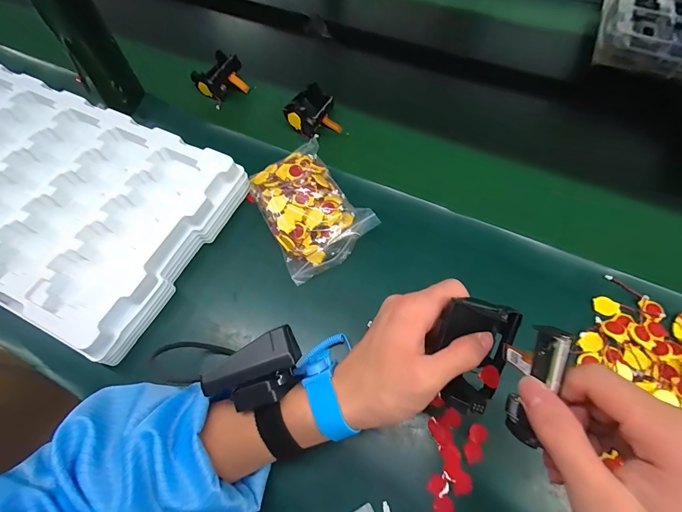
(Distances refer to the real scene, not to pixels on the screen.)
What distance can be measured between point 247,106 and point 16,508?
0.521 metres

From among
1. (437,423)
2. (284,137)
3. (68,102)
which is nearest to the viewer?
(437,423)

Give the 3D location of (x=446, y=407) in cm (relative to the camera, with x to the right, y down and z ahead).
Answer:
(9.7, 14.0, 30.2)

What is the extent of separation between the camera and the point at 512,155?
755mm

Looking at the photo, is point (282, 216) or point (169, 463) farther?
point (282, 216)

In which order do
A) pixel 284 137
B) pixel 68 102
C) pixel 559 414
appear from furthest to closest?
pixel 284 137
pixel 68 102
pixel 559 414

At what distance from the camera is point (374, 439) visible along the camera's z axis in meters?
0.295

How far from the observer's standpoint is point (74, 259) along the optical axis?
0.337m

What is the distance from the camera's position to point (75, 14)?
34.7cm

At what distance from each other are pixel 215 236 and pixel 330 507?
29.8 cm

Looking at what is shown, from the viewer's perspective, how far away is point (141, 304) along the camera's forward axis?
32.7cm

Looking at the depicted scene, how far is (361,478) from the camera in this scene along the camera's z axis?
0.281m

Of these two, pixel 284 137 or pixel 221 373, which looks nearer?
pixel 221 373

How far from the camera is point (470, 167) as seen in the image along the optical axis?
0.777m

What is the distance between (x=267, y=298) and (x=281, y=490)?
0.180 meters

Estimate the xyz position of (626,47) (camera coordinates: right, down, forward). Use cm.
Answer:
(41.5, -30.4, 47.5)

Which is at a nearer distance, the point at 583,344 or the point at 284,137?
the point at 583,344

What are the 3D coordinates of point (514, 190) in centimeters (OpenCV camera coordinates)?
(40.4, -15.2, 76.2)

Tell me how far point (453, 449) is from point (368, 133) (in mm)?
649

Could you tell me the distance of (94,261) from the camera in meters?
0.351

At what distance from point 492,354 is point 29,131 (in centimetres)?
55.9

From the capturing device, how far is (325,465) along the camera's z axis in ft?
0.937

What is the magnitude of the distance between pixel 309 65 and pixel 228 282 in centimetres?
60.6
